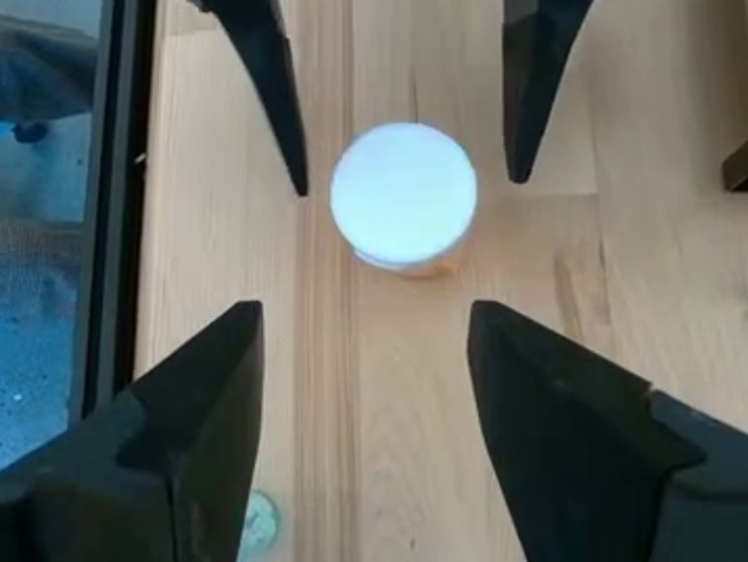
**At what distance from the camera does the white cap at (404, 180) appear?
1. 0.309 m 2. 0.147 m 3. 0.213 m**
3

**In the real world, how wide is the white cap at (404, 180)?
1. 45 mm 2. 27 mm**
1

